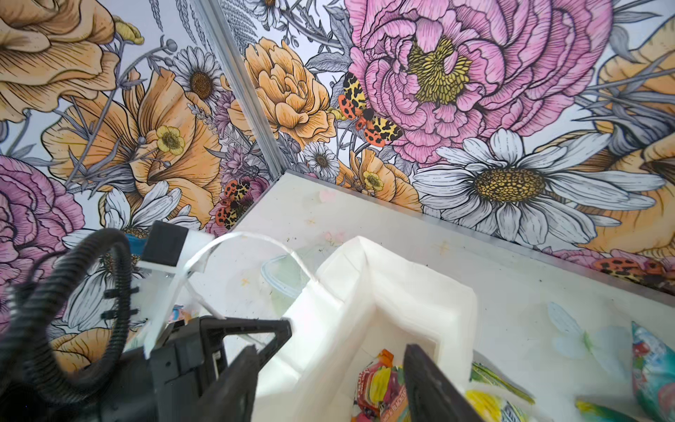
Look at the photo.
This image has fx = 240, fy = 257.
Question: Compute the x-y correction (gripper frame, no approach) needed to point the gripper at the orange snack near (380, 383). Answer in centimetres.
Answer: 7.2 cm right, then 24.6 cm down

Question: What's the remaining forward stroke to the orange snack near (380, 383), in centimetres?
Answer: 13.8 cm

